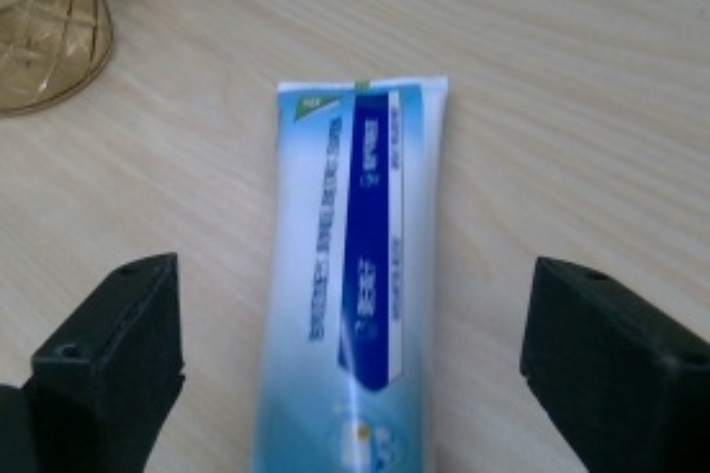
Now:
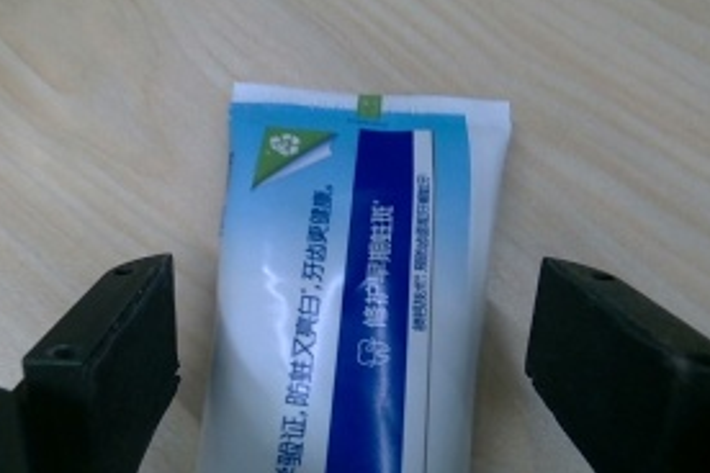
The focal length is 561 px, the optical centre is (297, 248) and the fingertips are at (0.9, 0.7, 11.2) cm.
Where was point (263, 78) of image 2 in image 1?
[296, 79]
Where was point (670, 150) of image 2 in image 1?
[557, 101]
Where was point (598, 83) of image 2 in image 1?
[506, 70]
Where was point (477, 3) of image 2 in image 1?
[425, 35]
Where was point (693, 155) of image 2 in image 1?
[572, 103]
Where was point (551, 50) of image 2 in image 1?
[474, 55]
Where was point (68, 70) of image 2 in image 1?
[175, 88]
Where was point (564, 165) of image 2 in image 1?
[489, 115]
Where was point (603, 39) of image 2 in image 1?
[506, 47]
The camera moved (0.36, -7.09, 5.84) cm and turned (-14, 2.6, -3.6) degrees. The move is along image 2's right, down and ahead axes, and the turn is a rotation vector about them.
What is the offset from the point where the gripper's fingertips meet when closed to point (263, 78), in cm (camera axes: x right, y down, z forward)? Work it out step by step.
In image 1: (296, 79)
Lens distortion: small
Corrected for the turn = (296, 79) rotated by (14, -2.6, 3.6) degrees = (285, -87)
Shift in y = -87 − 78 = -165 px
Pixels from centre = -87 − 248 = -335 px
Depth = (focal length × move down − pixels from centre × move ahead) ÷ shift = (561 × (-7.09) − (-335) × 5.84) ÷ (-165) = (-3977.49 − (-1956.4)) ÷ (-165) = -2021.09 ÷ (-165) = 12.2 cm
Right of the camera = (x − centre x) × depth ÷ focal length = (263 − 297) × 12.2 ÷ 561 = -0.7 cm
Down from the camera = (y − centre y) × depth ÷ focal length = (78 − 248) × 12.2 ÷ 561 = -3.7 cm
From the fingertips = (right, down, depth) − fingertips = (-0.7, -3.7, 12.2) − (0.9, 0.7, 11.2) = (-1.6, -4.4, 1.0) cm
Would the fingertips close on that exact spot? no
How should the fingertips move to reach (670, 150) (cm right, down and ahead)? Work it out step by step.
In image 1: (557, 101)
Lens distortion: small
Corrected for the turn = (557, 101) rotated by (14, -2.6, 3.6) degrees = (564, -36)
Shift in y = -36 − 150 = -186 px
Pixels from centre = -36 − 248 = -284 px
Depth = (focal length × move down − pixels from centre × move ahead) ÷ shift = (561 × (-7.09) − (-284) × 5.84) ÷ (-186) = (-3977.49 − (-1658.56)) ÷ (-186) = -2318.93 ÷ (-186) = 12.5 cm
Right of the camera = (x − centre x) × depth ÷ focal length = (670 − 297) × 12.5 ÷ 561 = 8.3 cm
Down from the camera = (y − centre y) × depth ÷ focal length = (150 − 248) × 12.5 ÷ 561 = -2.2 cm
From the fingertips = (right, down, depth) − fingertips = (8.3, -2.2, 12.5) − (0.9, 0.7, 11.2) = (7.4, -2.9, 1.3) cm
Would the fingertips close on that exact spot? no
